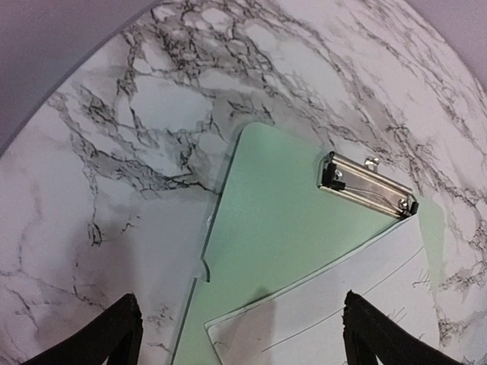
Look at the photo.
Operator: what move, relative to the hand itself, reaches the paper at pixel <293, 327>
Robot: 3.3 centimeters to the right, then 6.1 centimeters down, then 3.0 centimeters forward
